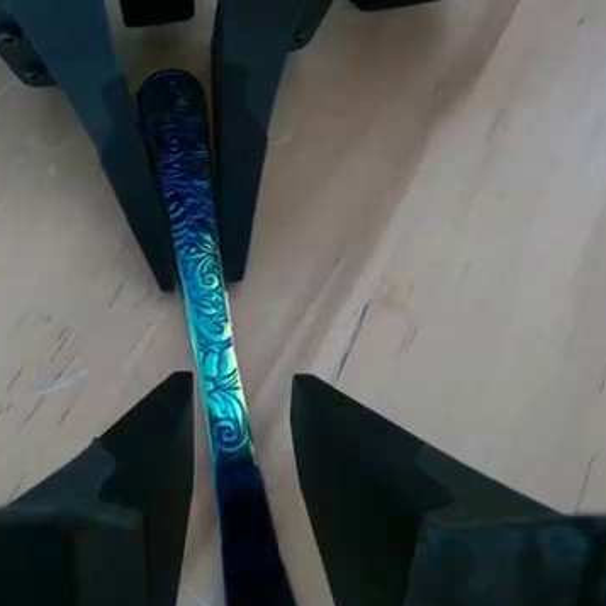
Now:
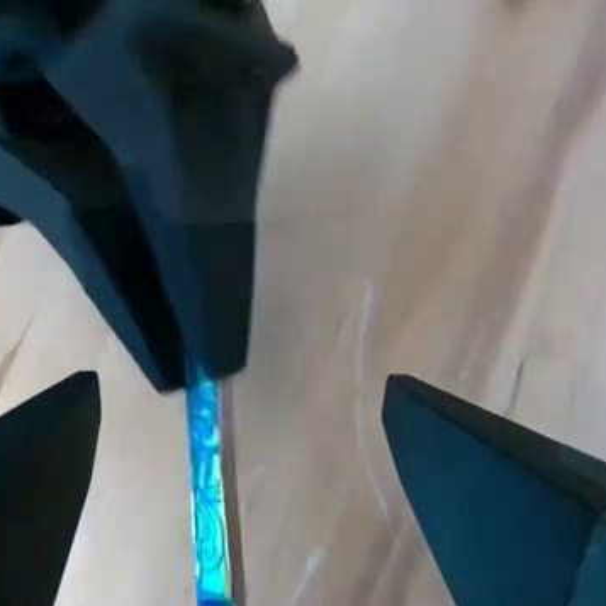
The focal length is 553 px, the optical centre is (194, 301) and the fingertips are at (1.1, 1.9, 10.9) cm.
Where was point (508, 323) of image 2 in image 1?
[363, 267]
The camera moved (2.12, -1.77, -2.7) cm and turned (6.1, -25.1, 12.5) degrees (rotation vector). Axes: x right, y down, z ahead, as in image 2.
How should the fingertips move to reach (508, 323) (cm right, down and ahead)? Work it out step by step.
Same point in image 1: (363, 267)
Lens distortion: small
Corrected for the turn = (363, 267) rotated by (-6.1, 25.1, -12.5) degrees = (680, 248)
Shift in x = 680 - 508 = 172 px
Pixels from centre = 680 - 194 = 486 px
Depth = (focal length * move right - pixels from centre * move ahead) / shift = (553 * 2.12 - 486 * (-2.7)) / 172 = (1172.36 - (-1312.2)) / 172 = 2484.56 / 172 = 14.4 cm
Right of the camera = (x - centre x) * depth / focal length = (508 - 194) * 14.4 / 553 = 8.2 cm
Down from the camera = (y - centre y) * depth / focal length = (323 - 301) * 14.4 / 553 = 0.6 cm
From the fingertips = (right, down, depth) - fingertips = (8.2, 0.6, 14.4) - (1.1, 1.9, 10.9) = (7.1, -1.3, 3.5) cm
Is that point where the fingertips would close? no
